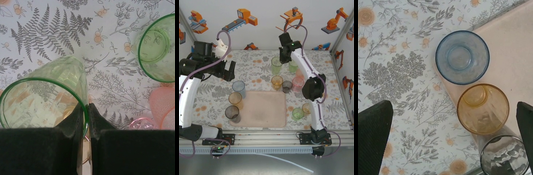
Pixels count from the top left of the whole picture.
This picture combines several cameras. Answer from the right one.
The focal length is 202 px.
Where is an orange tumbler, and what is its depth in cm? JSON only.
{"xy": [483, 108], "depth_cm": 38.4}
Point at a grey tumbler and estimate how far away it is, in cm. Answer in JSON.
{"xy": [503, 157], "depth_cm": 33.6}
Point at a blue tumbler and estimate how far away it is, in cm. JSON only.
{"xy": [462, 57], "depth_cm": 41.1}
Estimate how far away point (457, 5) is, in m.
0.44
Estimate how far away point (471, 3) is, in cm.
43.7
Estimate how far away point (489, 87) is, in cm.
33.3
